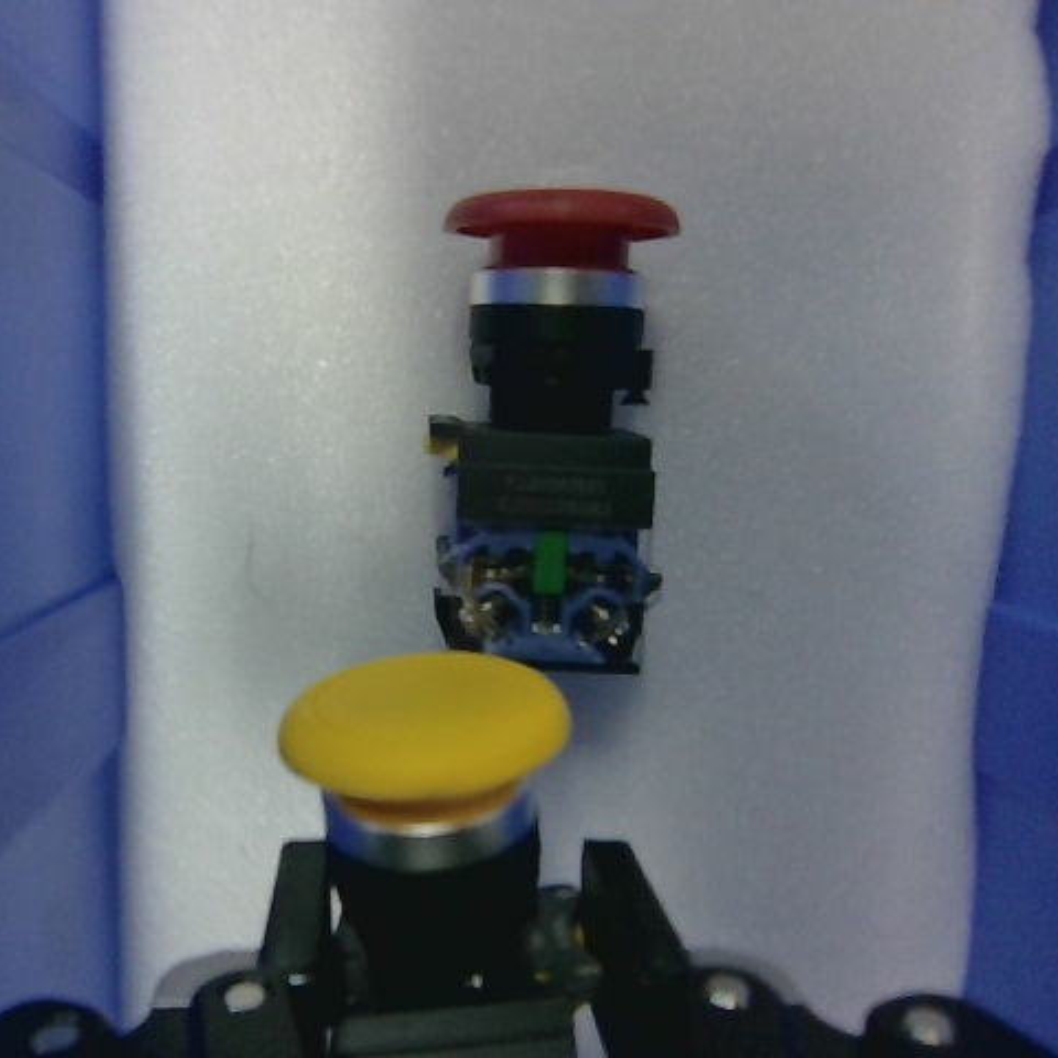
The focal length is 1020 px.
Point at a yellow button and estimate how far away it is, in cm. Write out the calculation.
Position in the image: (452, 726)
Endpoints: (280, 737), (570, 717)
Size in pixels = √((570 - 280)² + (737 - 717)²) = 291 px
Real size ≈ 4.1 cm
Depth = focal length × real size / size in pixels = 1020 × 4.1 / 291 = 14.4 cm
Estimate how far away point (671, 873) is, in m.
0.221
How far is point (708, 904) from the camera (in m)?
0.222
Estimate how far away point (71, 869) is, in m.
0.219
